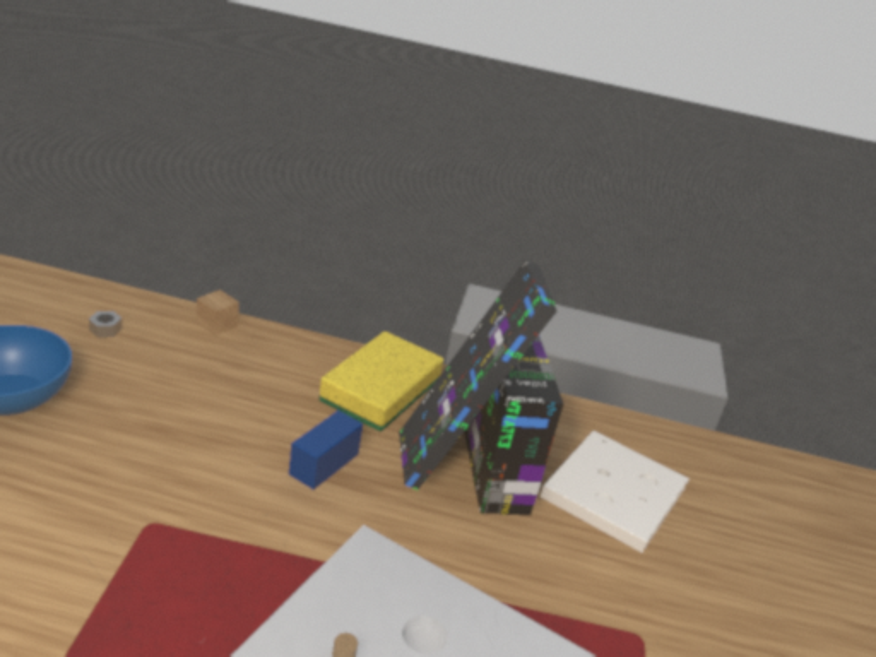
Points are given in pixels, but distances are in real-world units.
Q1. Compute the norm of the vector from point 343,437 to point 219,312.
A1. 9 in

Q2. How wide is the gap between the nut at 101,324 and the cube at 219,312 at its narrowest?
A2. 3 in

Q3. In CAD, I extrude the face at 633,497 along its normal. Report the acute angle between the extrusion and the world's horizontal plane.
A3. 88 deg

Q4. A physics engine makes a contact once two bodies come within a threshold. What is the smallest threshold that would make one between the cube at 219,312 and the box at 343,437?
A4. 7 in

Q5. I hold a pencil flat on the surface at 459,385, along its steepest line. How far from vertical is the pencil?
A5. 23 deg

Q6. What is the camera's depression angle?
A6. 32 deg

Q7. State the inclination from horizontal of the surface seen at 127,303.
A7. 0 deg

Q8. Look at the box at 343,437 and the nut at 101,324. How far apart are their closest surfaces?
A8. 10 in

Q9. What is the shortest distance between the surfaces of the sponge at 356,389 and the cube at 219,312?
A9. 5 in

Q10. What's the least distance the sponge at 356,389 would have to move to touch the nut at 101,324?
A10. 8 in

